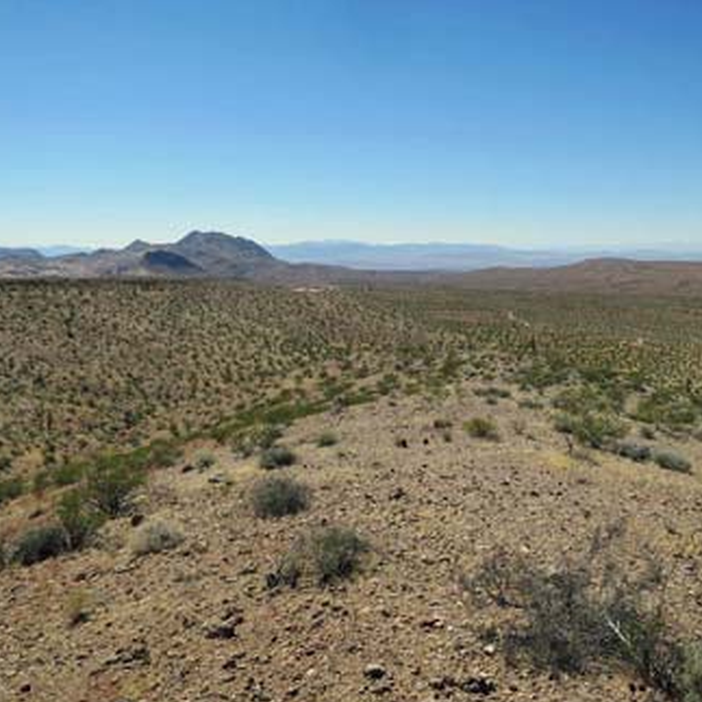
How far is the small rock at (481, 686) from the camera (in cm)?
552.9
